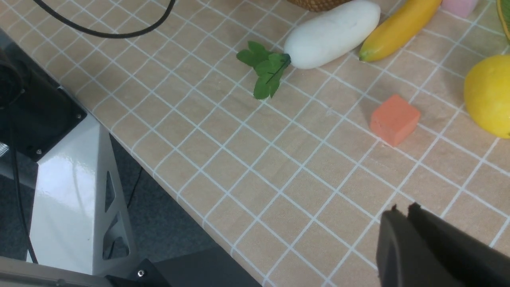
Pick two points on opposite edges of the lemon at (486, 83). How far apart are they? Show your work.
Actual size: about 7.4 cm
Endpoints: (486, 57), (486, 130)
Apparent size = 130 - 57 = 73 px
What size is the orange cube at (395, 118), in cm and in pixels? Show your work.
Actual size: about 4.7 cm
Endpoints: (380, 137), (408, 103)
Apparent size = sqrt((408 - 380)^2 + (137 - 103)^2) = 44 px
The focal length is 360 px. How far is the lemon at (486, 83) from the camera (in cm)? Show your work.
Depth = focal length * actual size / apparent size = 360 * 7.4 / 73 = 36.5 cm
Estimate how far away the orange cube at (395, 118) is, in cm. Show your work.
Depth = focal length * actual size / apparent size = 360 * 4.7 / 44 = 38.5 cm
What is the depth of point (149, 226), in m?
1.354
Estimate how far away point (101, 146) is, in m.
0.512
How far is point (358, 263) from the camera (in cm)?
36.0
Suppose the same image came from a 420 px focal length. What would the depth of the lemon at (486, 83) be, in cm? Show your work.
Depth = focal length * actual size / apparent size = 420 * 7.4 / 73 = 42.6 cm
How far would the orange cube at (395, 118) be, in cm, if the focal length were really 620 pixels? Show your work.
Depth = focal length * actual size / apparent size = 620 * 4.7 / 44 = 66.2 cm
